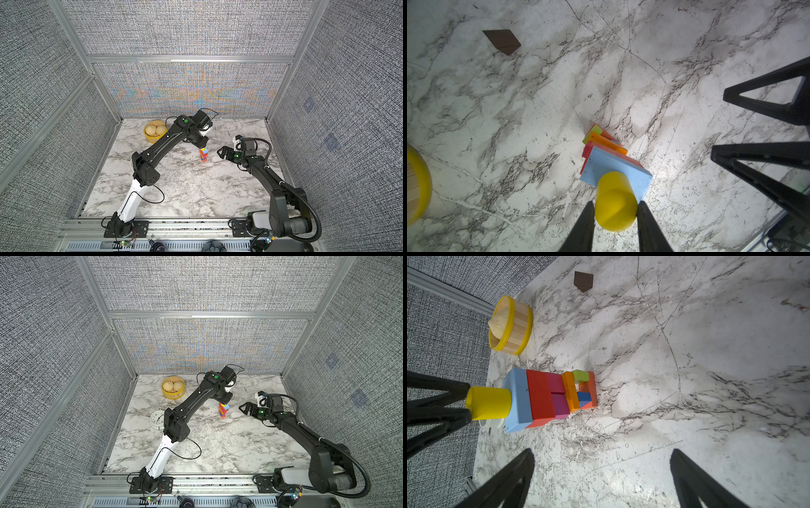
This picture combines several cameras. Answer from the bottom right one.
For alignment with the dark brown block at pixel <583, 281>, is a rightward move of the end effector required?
no
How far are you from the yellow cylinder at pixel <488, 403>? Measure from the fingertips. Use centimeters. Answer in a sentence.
Measured from the fingertips, the yellow cylinder at pixel <488, 403> is 11.5 cm away.
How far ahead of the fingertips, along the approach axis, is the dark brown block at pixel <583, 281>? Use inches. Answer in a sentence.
For the fingertips to be even with the dark brown block at pixel <583, 281>, the arm must advance 11.2 in.
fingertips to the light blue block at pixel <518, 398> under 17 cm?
yes
